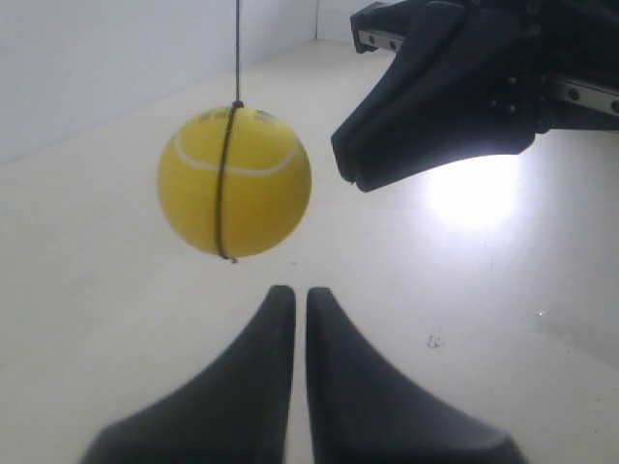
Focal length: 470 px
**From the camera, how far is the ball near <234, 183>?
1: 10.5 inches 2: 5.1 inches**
2

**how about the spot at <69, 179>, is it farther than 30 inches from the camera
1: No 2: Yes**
1

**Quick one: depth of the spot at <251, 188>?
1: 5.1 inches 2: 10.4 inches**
1

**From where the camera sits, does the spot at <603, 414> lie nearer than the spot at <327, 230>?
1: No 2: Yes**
2

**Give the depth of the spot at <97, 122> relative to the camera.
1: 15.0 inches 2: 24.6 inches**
2

